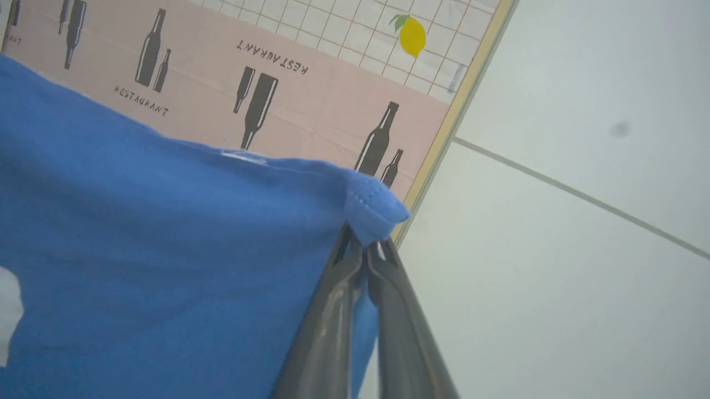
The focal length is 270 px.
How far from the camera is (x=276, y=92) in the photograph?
60.8cm

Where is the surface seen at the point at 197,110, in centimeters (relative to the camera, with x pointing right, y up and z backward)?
(-37.5, 21.2, -64.7)

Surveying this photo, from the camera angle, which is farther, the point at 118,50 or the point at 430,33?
the point at 118,50

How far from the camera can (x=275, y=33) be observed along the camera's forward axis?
0.593m

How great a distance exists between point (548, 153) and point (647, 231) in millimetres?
334

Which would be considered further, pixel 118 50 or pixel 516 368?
pixel 516 368

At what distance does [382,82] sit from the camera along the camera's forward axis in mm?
567

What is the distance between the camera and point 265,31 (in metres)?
0.597

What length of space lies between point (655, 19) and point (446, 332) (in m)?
0.982

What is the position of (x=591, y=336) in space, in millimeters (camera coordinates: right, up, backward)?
(646, -376, -725)

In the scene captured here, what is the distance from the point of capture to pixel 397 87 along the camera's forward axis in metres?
0.562

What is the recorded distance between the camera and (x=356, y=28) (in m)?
0.561

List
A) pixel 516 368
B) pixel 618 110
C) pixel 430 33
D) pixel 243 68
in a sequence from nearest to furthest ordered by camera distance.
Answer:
1. pixel 430 33
2. pixel 243 68
3. pixel 618 110
4. pixel 516 368

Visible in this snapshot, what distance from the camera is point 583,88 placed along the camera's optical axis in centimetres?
68.7

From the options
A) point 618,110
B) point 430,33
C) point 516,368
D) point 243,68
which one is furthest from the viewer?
point 516,368

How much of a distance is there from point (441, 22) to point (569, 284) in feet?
2.407

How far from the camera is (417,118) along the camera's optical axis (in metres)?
0.563

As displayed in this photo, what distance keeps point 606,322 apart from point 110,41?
150.7 cm

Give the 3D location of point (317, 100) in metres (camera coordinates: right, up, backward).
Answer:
(-0.081, 0.213, -0.594)

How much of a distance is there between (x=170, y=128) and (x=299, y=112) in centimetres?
33.8

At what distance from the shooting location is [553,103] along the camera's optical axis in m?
0.703

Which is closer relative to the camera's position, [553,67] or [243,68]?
[243,68]

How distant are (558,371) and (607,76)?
2.627ft
